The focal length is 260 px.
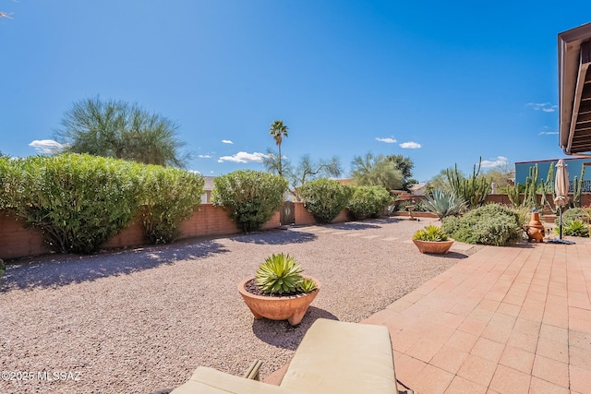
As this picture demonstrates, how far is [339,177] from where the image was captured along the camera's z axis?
3108 centimetres

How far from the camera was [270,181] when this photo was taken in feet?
35.8

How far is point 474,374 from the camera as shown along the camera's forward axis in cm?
213

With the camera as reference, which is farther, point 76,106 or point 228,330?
point 76,106

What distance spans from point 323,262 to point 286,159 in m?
22.7

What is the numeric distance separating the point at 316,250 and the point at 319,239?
2120 mm

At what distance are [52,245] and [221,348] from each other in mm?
6847

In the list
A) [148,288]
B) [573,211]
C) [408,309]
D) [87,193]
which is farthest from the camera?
[573,211]

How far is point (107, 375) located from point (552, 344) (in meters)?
4.14

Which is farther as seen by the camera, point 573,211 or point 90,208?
point 573,211

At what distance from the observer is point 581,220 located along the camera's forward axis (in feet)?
35.0

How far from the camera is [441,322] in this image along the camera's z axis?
10.0 ft

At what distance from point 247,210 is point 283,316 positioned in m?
8.11

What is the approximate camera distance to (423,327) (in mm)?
2953

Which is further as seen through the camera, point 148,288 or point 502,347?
point 148,288

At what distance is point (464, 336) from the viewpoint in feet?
8.98

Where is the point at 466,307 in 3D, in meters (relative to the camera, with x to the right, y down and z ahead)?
(2.31, 1.50, 3.47)

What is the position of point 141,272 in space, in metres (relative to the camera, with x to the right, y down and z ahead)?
(-3.10, 1.53, 5.18)

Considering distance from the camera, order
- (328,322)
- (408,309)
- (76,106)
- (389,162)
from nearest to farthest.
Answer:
(328,322), (408,309), (76,106), (389,162)

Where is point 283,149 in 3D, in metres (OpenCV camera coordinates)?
(-1.23, -5.10, 27.33)

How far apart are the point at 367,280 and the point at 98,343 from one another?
3933 mm

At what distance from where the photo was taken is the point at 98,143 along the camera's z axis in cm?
1460

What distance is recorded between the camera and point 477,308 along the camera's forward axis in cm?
344
